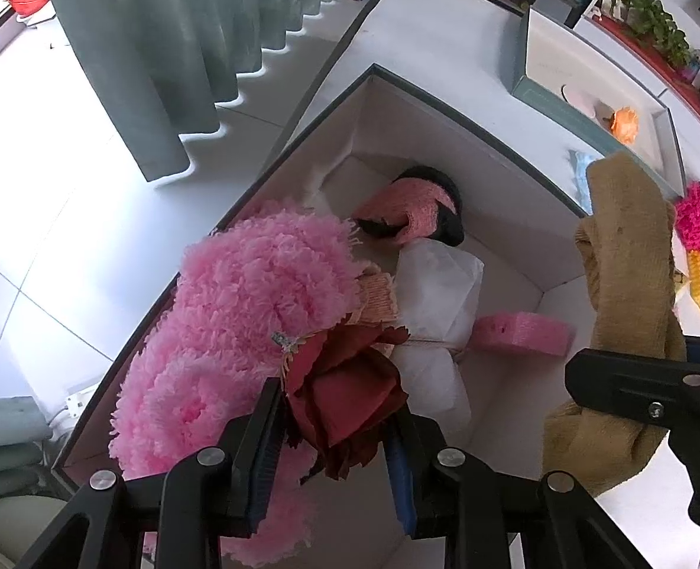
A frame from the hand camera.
Query: Depth-wise, which is further back, point (519, 296) or point (328, 242)? Reply in plain English.
Result: For point (519, 296) versus point (328, 242), the deeper object is point (519, 296).
Query: How much distance separates the camera from point (237, 50) in cm? Reply in plain English.
Result: The distance from the camera to point (237, 50) is 81.9 centimetres.
Query: which one is more distant point (193, 345) or point (158, 100)
Reply in plain English.
Result: Of point (193, 345) and point (158, 100), the one with the larger depth is point (158, 100).
Query: Is point (289, 247) less than 20 centimetres from the camera?
Result: yes
Query: At what distance from the camera does point (340, 381) appear in cm? Reply in plain English.
Result: Point (340, 381) is at a depth of 9.0 centimetres.
Query: Estimate the true distance between point (519, 296) and point (289, 247). Measure in cm. Reply in plain English.
Result: Measured point to point, point (519, 296) and point (289, 247) are 20.9 centimetres apart.
